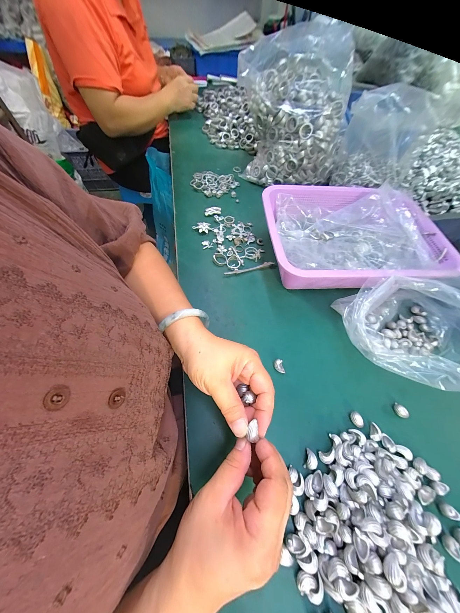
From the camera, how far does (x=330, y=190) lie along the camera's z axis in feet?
1.315

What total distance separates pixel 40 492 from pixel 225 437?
0.183 m

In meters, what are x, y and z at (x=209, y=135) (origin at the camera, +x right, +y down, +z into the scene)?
(-0.064, -0.537, 0.622)

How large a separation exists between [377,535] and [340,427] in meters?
0.093

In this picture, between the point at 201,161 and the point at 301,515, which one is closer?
the point at 301,515

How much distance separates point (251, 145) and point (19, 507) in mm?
779

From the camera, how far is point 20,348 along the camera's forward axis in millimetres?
118

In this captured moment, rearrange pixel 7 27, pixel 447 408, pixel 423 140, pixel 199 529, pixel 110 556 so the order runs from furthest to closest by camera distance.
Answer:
pixel 7 27
pixel 423 140
pixel 447 408
pixel 199 529
pixel 110 556

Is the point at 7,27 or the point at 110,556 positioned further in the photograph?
the point at 7,27

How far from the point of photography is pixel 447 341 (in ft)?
1.037

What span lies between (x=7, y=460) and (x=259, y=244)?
416 mm

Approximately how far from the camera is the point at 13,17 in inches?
56.10

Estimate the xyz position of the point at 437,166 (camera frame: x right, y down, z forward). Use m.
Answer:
(0.620, -0.419, 0.593)

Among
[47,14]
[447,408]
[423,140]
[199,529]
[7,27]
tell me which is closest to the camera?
[199,529]

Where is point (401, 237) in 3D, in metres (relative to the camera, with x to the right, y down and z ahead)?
(0.294, -0.118, 0.340)

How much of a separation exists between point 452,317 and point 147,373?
46.2 centimetres

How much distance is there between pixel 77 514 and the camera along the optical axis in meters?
0.113

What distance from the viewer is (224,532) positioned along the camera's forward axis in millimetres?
138

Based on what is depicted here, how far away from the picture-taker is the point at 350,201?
40.7cm

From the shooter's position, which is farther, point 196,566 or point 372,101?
point 372,101

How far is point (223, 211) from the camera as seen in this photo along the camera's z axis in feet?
1.488

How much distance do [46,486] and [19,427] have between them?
36 millimetres

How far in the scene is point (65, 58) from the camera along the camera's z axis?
488mm
